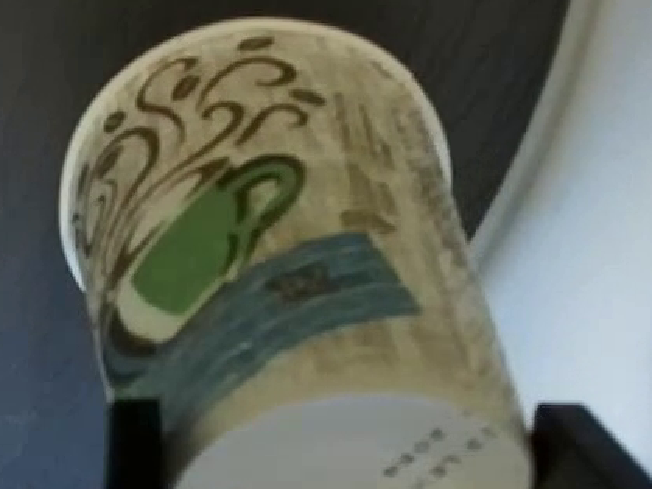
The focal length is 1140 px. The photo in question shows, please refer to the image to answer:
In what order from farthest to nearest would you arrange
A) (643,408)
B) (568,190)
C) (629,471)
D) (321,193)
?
1. (643,408)
2. (568,190)
3. (321,193)
4. (629,471)

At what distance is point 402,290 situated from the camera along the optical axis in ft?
0.58

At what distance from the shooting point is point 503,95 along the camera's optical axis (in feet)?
0.94

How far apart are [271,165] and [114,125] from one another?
0.05m

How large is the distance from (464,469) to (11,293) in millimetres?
165

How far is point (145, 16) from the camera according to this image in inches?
10.35

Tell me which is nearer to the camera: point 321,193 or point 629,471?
point 629,471

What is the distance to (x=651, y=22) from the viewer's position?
30.1 cm

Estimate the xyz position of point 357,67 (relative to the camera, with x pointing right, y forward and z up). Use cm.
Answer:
(0.5, 24.0, 3.6)

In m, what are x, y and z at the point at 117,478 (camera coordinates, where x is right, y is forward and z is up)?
(-0.025, 0.135, -0.028)

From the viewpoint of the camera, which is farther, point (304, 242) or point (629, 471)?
point (304, 242)

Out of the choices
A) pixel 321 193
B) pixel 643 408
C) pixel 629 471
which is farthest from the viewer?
pixel 643 408

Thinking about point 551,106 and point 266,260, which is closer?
point 266,260

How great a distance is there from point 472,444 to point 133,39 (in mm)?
142

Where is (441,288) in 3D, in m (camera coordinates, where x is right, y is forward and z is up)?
(0.017, 0.183, -0.007)

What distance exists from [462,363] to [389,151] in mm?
57

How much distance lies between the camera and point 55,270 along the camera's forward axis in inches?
11.54

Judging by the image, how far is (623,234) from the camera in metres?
0.33

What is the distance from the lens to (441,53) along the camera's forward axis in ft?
0.91

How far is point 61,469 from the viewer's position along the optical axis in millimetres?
326

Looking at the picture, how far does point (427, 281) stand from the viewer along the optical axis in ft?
0.60

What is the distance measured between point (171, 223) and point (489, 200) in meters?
0.12
